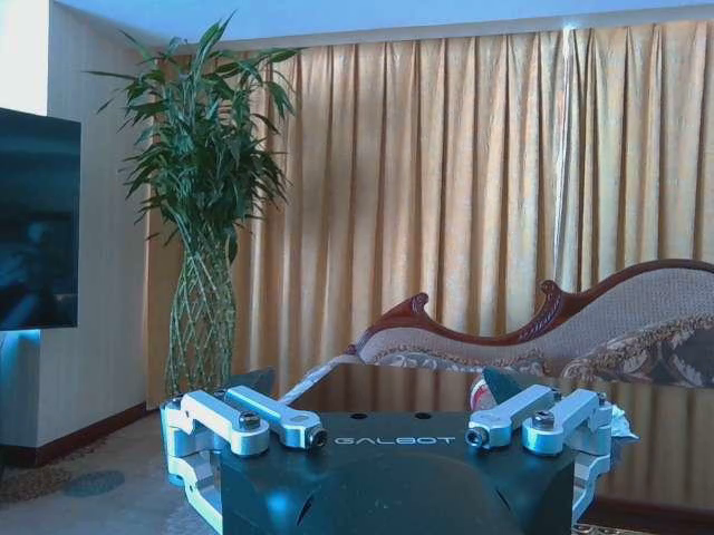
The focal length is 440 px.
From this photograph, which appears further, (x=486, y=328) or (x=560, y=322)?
(x=486, y=328)

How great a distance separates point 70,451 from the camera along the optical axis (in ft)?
7.341

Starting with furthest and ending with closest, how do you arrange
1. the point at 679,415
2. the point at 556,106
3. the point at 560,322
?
the point at 556,106 > the point at 560,322 > the point at 679,415

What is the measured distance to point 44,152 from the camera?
1.885 m

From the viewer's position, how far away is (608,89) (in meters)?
2.358

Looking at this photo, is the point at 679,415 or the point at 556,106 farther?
the point at 556,106

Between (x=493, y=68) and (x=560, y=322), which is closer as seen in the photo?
(x=560, y=322)

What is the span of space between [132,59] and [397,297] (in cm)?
212.0

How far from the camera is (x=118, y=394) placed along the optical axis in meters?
2.588

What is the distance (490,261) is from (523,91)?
0.954 meters

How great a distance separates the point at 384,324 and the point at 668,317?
1.139 m

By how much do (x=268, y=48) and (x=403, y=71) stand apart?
0.833 m

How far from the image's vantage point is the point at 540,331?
6.254 ft

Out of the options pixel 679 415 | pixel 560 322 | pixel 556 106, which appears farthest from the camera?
pixel 556 106

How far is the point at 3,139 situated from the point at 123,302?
1093 millimetres

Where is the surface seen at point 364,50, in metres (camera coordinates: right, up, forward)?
(0.029, 1.317, 2.583)

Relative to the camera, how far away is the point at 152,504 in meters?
1.793

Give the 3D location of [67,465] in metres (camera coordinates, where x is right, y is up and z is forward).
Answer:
(-1.414, -0.932, 2.107)

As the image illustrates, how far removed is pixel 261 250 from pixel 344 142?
819 mm

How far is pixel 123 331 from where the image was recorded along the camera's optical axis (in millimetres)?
2611

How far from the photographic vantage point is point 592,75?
236.8 cm

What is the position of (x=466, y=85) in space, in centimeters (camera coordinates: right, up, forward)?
(60.7, 106.2, 246.7)

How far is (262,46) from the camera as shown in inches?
102.39
